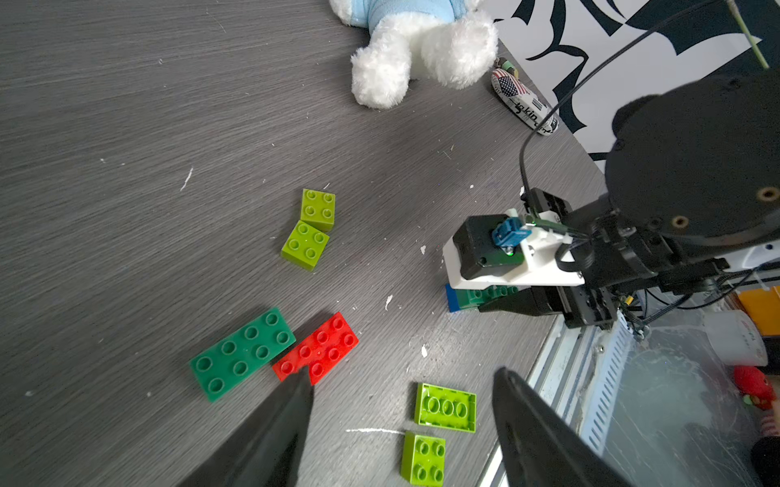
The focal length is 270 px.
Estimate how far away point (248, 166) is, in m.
0.269
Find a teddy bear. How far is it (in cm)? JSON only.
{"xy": [434, 39], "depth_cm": 32.8}
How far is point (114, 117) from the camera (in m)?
0.233
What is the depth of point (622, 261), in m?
0.175
